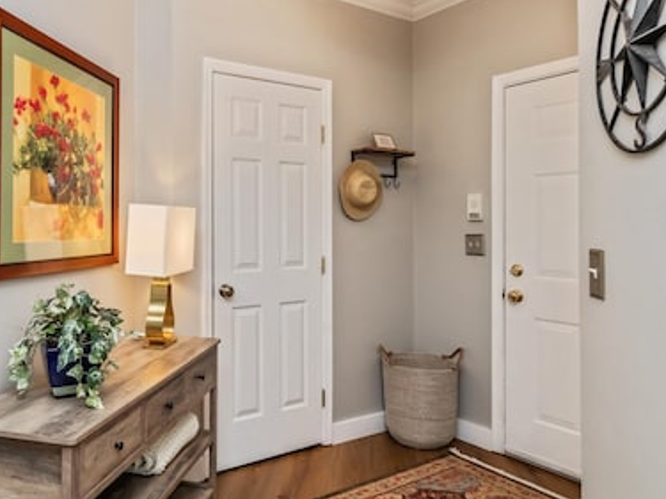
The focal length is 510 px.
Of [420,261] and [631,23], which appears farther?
[420,261]

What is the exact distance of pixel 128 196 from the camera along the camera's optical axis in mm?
2326

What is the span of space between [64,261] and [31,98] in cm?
59

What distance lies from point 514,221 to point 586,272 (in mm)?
1474

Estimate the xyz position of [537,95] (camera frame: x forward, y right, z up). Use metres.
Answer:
(2.89, 1.04, 0.82)

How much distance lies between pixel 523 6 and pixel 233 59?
1.61 meters

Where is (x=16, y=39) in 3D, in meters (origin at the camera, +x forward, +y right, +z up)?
(1.44, -1.00, 0.66)

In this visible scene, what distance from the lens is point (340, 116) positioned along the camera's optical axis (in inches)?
120

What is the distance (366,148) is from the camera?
10.2ft

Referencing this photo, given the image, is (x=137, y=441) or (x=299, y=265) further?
(x=299, y=265)

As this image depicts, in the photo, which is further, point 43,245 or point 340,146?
point 340,146

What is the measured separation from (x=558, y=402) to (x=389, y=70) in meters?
2.12

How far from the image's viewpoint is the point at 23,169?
1.49 metres

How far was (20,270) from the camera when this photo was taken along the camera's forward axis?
1.48 m

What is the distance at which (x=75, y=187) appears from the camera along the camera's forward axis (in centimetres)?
179

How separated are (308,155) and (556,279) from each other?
144cm

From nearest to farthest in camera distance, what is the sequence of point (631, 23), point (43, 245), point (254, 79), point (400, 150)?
point (631, 23) → point (43, 245) → point (254, 79) → point (400, 150)

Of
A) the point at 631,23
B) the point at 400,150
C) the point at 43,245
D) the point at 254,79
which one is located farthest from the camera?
the point at 400,150

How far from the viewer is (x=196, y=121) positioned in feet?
8.04

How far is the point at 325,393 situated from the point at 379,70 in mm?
1997

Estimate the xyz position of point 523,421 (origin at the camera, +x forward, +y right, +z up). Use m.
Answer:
(3.00, 0.99, -0.92)

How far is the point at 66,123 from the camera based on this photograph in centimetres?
173

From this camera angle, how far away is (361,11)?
3144mm
